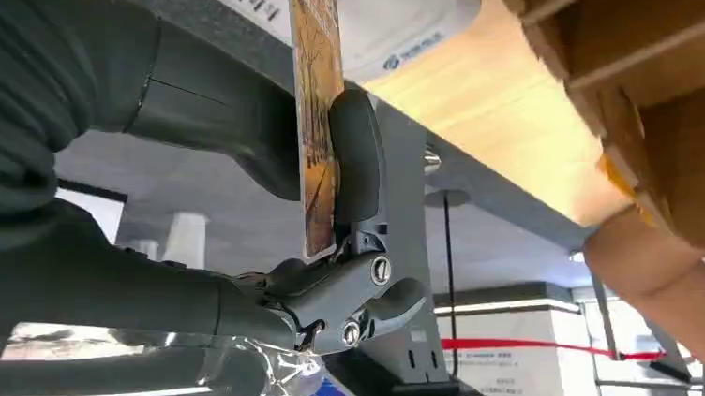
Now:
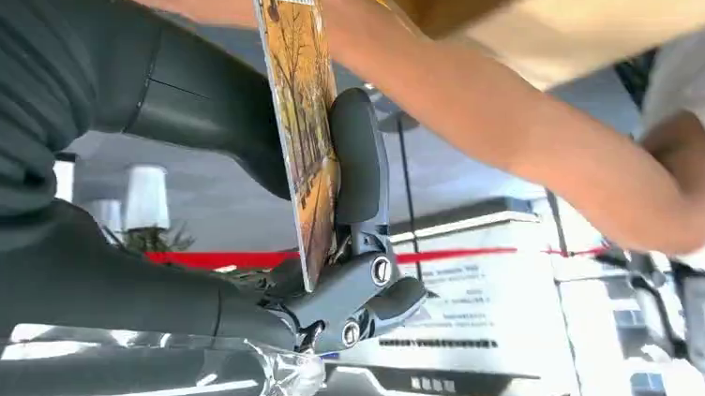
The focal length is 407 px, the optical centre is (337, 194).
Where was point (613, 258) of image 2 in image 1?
[668, 367]
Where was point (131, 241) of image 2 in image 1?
hidden
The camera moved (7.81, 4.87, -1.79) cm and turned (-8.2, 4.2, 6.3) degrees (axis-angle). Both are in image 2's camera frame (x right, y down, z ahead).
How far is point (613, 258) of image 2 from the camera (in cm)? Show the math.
Same point in image 1: (668, 367)
Lens distortion: small
Without the rotation = (668, 367) rotated by (8.2, -4.2, -6.3) degrees = (621, 263)
Shift in x = 621 − 613 = 8 px, too small to triangulate
Depth by eye ≈ 309.6 cm
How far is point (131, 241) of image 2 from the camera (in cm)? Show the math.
Same point in image 1: hidden, so can't triangulate
Depth by eye ≈ 287.6 cm
